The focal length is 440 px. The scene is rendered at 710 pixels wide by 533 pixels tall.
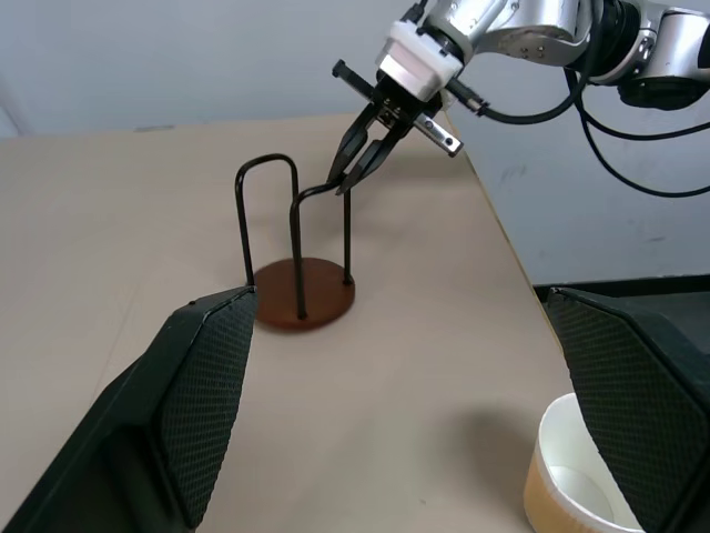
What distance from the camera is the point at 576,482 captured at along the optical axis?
0.27m

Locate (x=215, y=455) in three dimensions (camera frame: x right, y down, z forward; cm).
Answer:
(-2.4, 3.3, 7.6)

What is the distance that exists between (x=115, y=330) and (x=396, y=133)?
29.4cm

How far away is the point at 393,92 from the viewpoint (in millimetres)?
337

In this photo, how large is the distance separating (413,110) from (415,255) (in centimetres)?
14.6

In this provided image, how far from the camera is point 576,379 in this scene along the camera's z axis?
91mm

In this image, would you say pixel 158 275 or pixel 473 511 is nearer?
pixel 473 511

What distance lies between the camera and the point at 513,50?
0.36 metres

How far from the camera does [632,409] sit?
0.07 m

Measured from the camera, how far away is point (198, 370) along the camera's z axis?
0.07 metres

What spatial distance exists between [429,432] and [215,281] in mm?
233

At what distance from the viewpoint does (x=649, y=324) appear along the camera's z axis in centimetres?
7.2

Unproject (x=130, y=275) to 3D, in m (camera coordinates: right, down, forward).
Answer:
(-0.219, 0.008, 0.424)

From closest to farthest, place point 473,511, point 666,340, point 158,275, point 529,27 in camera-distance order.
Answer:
point 666,340 → point 473,511 → point 529,27 → point 158,275

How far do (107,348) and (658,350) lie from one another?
15.50 inches

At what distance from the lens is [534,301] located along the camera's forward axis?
39.6 centimetres

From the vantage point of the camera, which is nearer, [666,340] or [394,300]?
[666,340]

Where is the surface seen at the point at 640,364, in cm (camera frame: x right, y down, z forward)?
(4.6, 1.6, 7.0)

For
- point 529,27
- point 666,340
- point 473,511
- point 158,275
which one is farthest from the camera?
point 158,275

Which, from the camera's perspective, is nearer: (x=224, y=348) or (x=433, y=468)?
(x=224, y=348)

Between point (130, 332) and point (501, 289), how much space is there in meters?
0.33

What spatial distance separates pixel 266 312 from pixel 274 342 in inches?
1.14

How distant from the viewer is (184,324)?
7.3cm
